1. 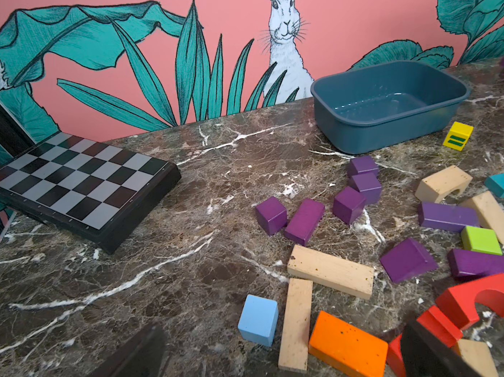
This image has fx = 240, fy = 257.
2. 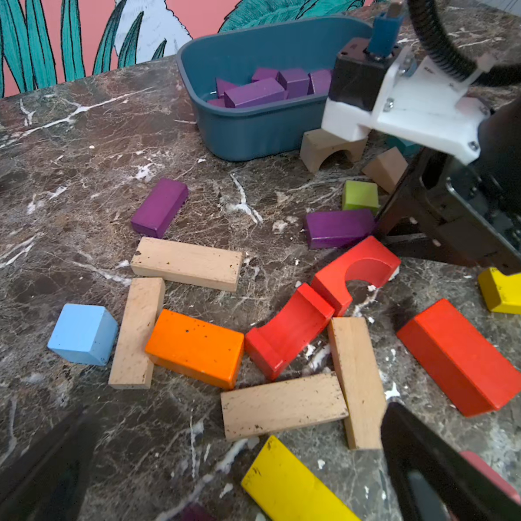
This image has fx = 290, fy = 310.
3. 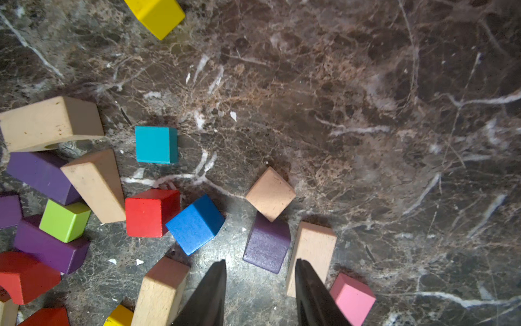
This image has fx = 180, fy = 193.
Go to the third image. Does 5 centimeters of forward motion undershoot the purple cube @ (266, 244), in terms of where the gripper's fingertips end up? no
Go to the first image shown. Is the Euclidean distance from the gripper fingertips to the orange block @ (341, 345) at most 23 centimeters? yes
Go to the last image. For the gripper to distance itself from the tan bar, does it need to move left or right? left
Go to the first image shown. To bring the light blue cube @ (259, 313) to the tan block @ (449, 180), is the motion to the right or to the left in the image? right
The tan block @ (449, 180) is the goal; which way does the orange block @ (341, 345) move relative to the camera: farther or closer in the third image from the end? farther
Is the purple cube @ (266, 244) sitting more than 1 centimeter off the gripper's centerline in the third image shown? yes
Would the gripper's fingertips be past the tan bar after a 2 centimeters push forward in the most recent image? no
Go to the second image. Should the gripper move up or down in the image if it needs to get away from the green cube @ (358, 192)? down
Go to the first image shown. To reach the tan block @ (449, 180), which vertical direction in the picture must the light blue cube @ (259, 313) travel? up
